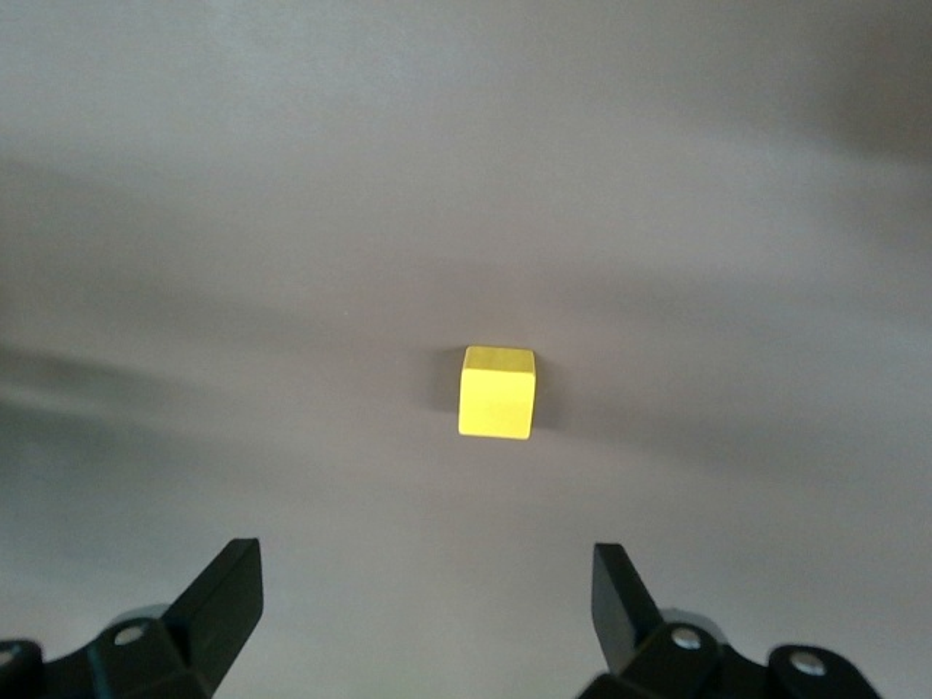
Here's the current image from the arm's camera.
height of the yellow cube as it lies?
5.0 cm
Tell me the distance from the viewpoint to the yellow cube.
37.4 cm
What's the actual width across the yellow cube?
4.8 cm
